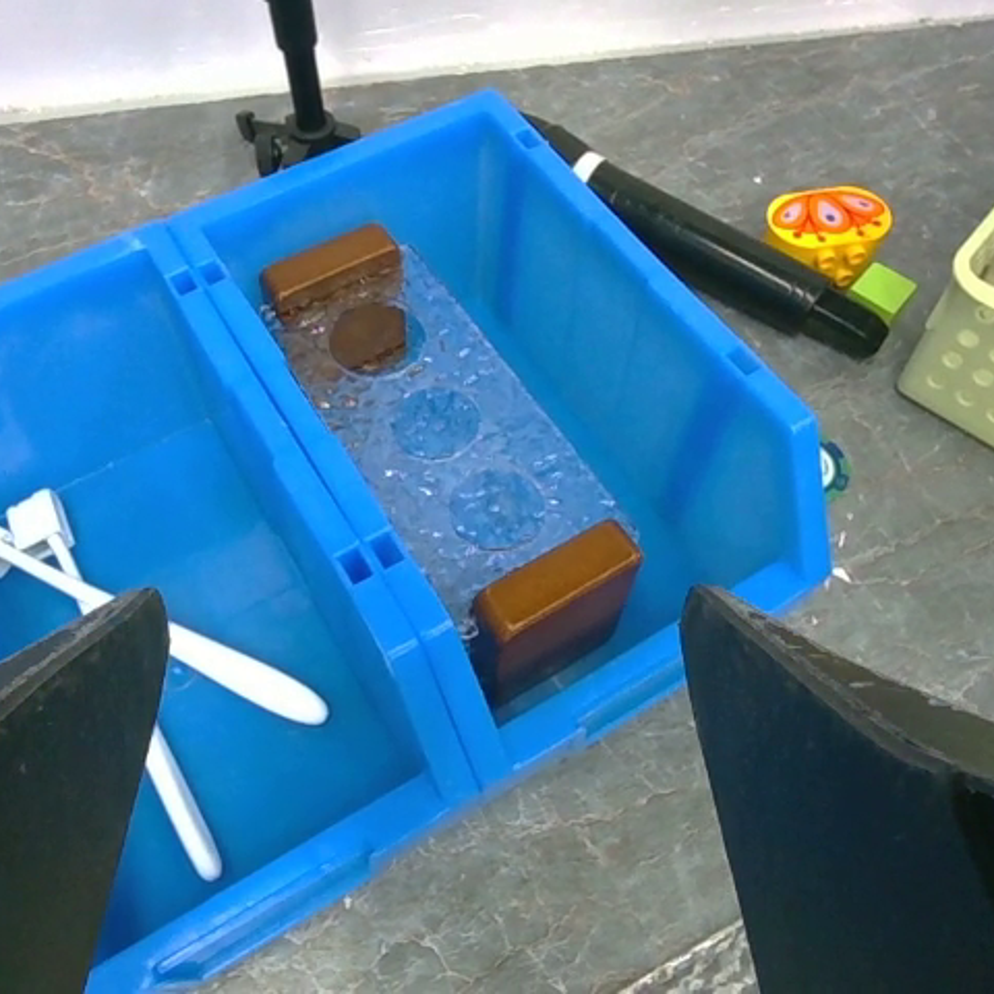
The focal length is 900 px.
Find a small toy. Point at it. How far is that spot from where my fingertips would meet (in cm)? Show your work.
Where the fingertips would meet: at (422, 612), depth ≈ 14.9 cm
Small toy: at (831, 222), depth ≈ 44.7 cm
Ahead = object depth - fingertip depth = 44.7 - 14.9 = 29.8 cm
Right of the fingertips ≈ 20.1 cm
Down from the fingertips ≈ -15.8 cm
Straight-line distance = √(ahead² + right² + down²) = √(29.8² + 20.1² + (-15.8)²) = 39.3 cm
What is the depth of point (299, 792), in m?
0.342
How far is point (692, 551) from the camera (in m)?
0.385
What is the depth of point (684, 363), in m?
0.328
